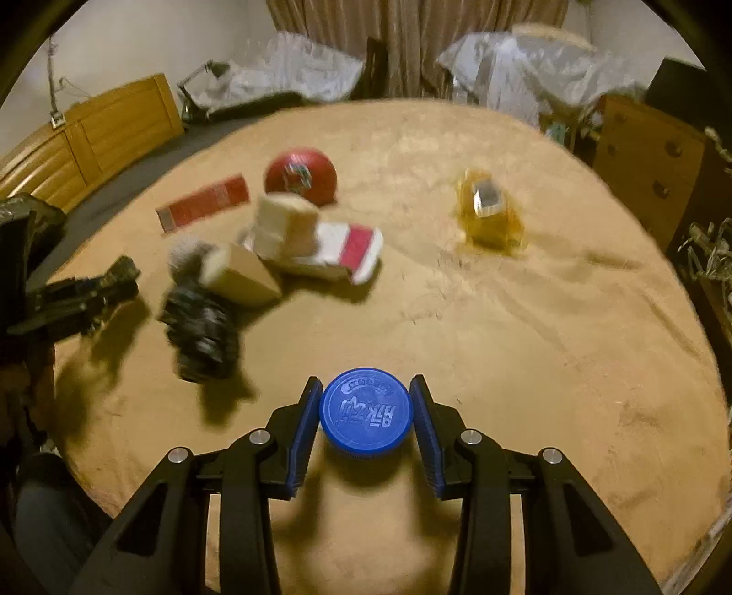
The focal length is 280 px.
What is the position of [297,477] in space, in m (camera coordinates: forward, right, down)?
(0.067, -0.019, 0.047)

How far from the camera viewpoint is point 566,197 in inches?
11.71

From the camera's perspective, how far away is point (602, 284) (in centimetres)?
18.3

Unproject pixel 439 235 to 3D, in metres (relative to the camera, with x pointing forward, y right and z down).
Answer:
(0.237, 0.065, -0.067)

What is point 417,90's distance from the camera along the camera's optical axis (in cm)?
168.9

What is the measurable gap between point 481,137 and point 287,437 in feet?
2.178

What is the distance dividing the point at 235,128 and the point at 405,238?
115.9cm

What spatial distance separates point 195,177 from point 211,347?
540 mm

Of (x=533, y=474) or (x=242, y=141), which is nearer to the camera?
(x=533, y=474)

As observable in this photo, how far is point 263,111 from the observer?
1225mm

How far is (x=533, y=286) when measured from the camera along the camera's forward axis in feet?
0.621

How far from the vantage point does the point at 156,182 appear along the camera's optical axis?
0.533 m

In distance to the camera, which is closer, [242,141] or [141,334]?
[141,334]

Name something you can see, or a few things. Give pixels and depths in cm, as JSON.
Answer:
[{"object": "table", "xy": [526, 343], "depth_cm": 15.7}, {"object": "blue lid", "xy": [365, 412], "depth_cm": 10.1}]

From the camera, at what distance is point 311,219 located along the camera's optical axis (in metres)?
0.185

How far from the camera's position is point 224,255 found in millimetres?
165

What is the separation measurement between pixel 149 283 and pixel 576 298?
40.0cm
